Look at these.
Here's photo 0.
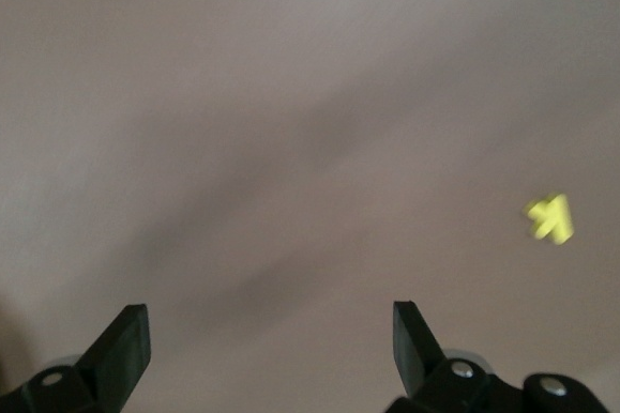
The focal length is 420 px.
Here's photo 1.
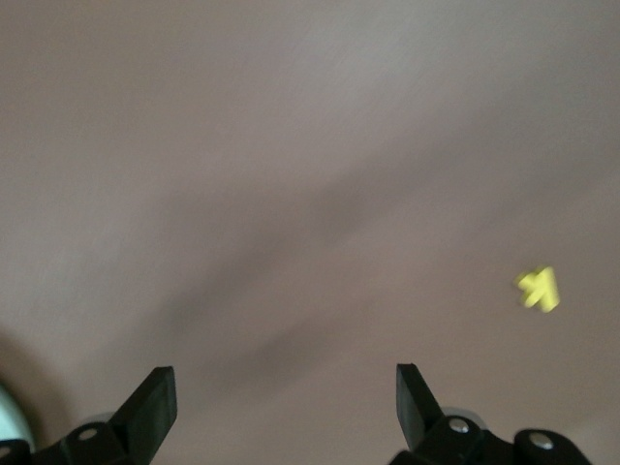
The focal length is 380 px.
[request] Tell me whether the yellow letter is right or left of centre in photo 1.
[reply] right
